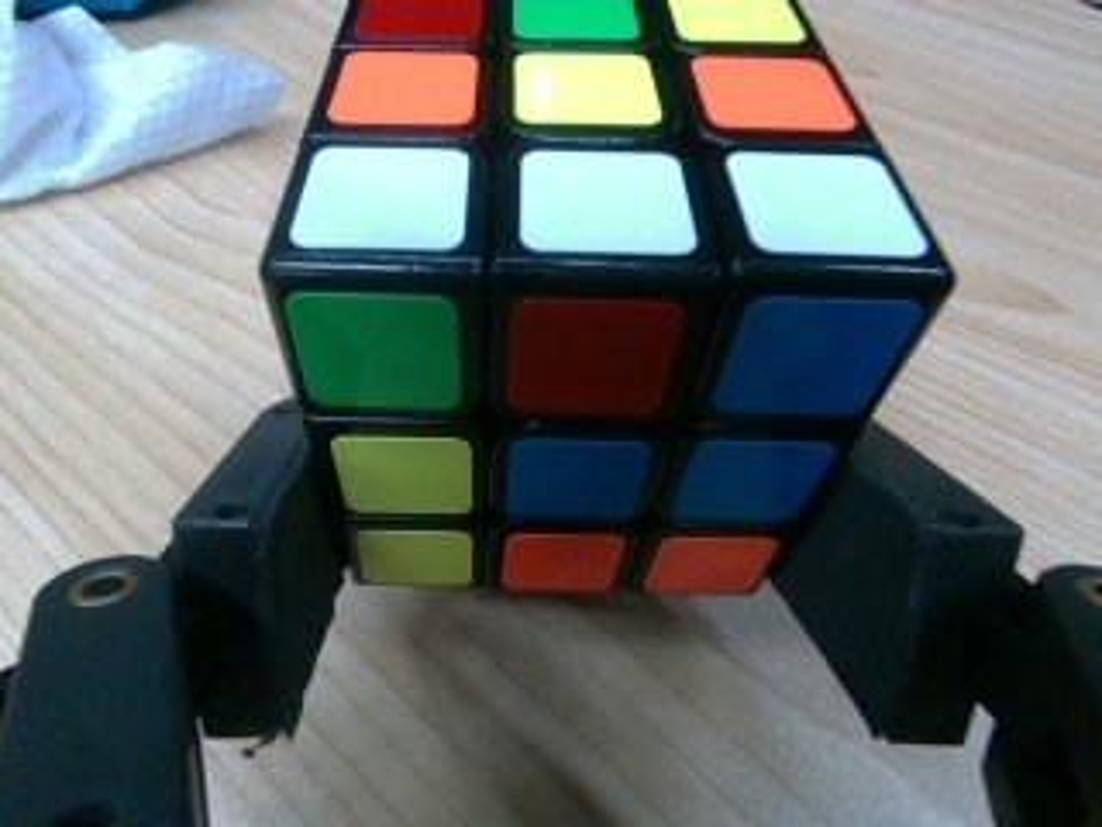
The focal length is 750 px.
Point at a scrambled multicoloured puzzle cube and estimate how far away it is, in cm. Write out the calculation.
Location: (580, 260)
Edge pixels: (266, 298), (945, 298)
Size in pixels = 945 - 266 = 679 px
Real size ≈ 5.3 cm
Distance from the camera = focal length × real size / size in pixels = 750 × 5.3 / 679 = 5.9 cm
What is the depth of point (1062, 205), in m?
0.177
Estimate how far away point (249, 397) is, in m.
0.147
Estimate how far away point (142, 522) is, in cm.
13.2
